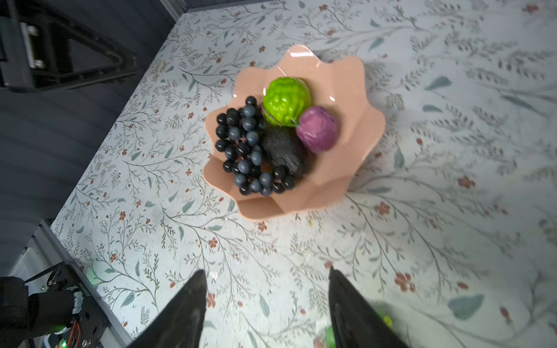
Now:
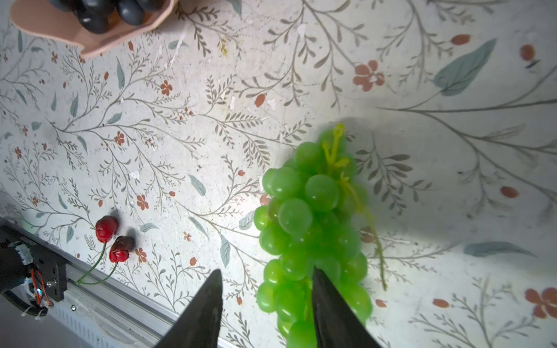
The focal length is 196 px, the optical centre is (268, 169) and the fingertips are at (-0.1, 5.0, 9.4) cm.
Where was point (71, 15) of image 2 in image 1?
[229, 176]
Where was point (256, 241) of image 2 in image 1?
out of view
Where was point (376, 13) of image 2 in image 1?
[410, 246]
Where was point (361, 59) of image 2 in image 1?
[400, 269]
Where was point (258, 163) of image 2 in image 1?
[317, 309]
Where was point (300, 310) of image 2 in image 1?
out of view
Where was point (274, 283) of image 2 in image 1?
out of view
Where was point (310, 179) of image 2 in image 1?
out of view
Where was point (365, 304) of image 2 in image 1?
out of view
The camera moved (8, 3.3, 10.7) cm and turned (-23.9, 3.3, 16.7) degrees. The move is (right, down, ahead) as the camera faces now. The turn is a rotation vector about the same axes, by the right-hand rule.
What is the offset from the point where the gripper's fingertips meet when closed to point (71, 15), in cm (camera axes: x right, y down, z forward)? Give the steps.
Match in image 1: (229, 176)
Lens distortion: small
Without the rotation = (229, 176) rotated by (23.9, -3.3, -16.7) degrees = (206, 105)
Disparity in x = 206 − 71 = 135 px
Pixels from centre = 206 − 268 = -62 px
Depth = (focal length × move right − pixels from centre × move ahead) / disparity = (196 × 8 − (-62) × 10.7) / 135 = (1568 − (-663.4)) / 135 = 2231.4 / 135 = 16.5 cm
Right of the camera ≈ -16.7 cm
Down from the camera ≈ -12.2 cm
From the fingertips = (right, down, depth) − fingertips = (-16.7, -12.2, 16.5) − (-0.1, 5.0, 9.4) = (-16.6, -17.2, 7.1) cm
Between the fingers? no
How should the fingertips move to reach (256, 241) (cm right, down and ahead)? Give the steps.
Match in image 1: out of view, so can't triangulate
Depth by eye ≈ 17.8 cm
Right of the camera ≈ -1.1 cm
Down from the camera ≈ 6.2 cm
From the fingertips = (right, down, depth) − fingertips = (-1.1, 6.2, 17.8) − (-0.1, 5.0, 9.4) = (-1.0, 1.2, 8.4) cm
Between the fingers? no
